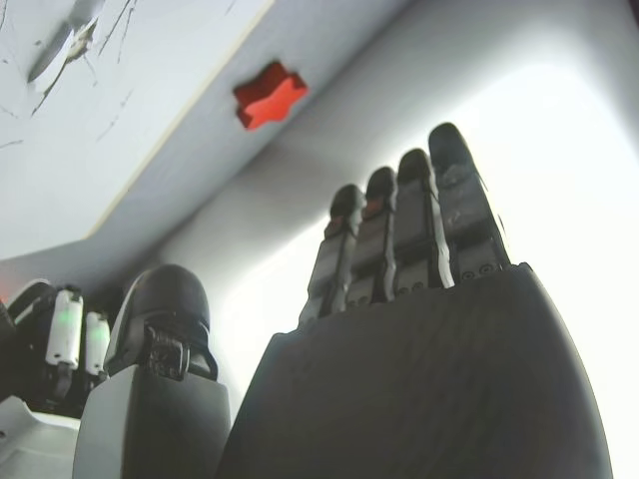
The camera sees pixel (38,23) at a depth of 11 cm.
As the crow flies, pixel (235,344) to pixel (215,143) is 29 cm.
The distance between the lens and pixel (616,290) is 31 cm.
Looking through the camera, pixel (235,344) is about 47 cm away.
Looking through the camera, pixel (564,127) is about 29 cm away.
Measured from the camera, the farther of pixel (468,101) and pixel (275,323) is pixel (275,323).
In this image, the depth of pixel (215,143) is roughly 29 cm.
